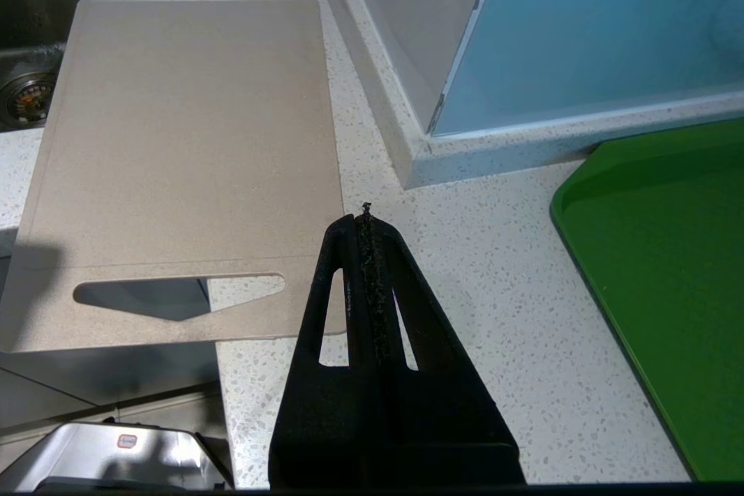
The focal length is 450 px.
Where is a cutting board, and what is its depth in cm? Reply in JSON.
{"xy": [184, 147], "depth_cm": 39.1}
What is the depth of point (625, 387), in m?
0.319
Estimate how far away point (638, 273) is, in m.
0.364
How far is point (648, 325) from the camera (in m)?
0.342
